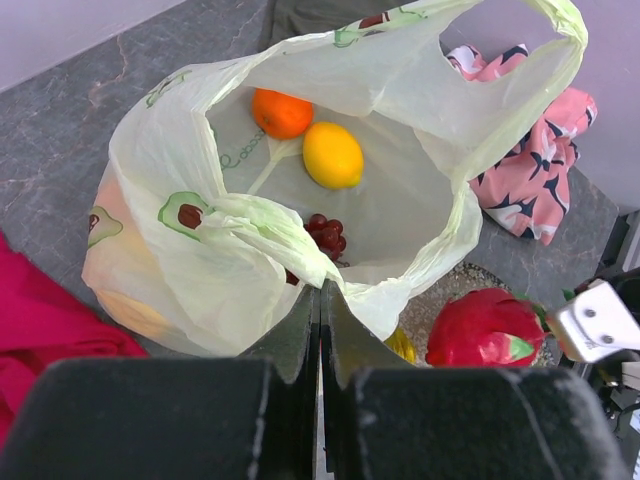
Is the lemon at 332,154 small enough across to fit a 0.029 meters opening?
no
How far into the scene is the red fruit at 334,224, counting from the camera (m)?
0.437 meters
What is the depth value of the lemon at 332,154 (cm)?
45.4 centimeters
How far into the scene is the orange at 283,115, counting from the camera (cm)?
44.6 centimeters
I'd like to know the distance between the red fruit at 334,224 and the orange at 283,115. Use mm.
138 millimeters
